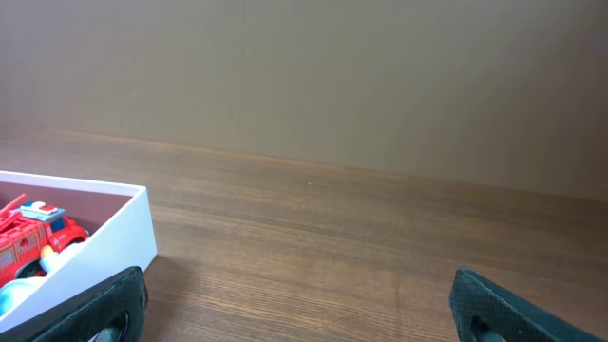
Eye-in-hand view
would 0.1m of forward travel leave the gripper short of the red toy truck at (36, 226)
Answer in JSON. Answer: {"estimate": true}
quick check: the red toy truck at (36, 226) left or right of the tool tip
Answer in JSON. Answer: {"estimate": "left"}
